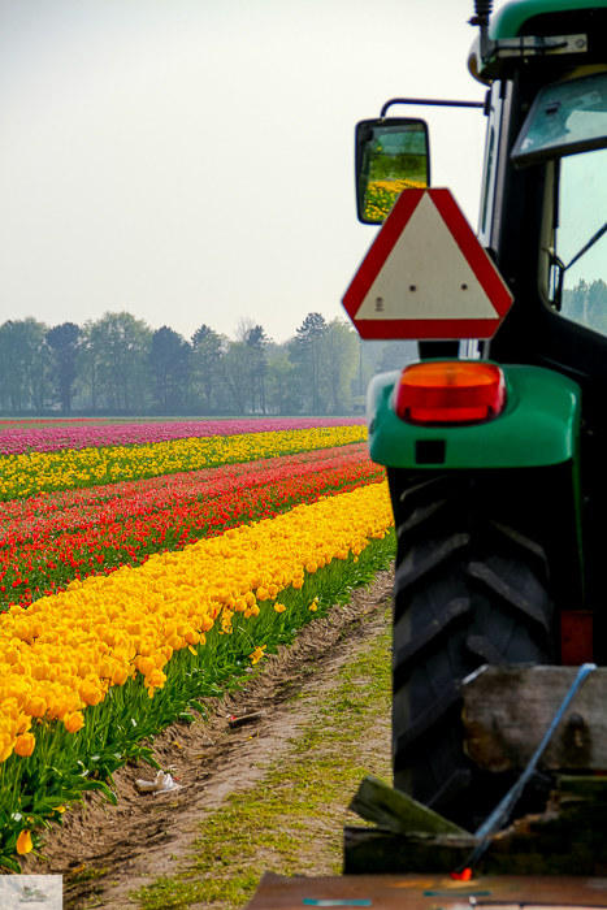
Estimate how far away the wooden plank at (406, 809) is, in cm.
825.7
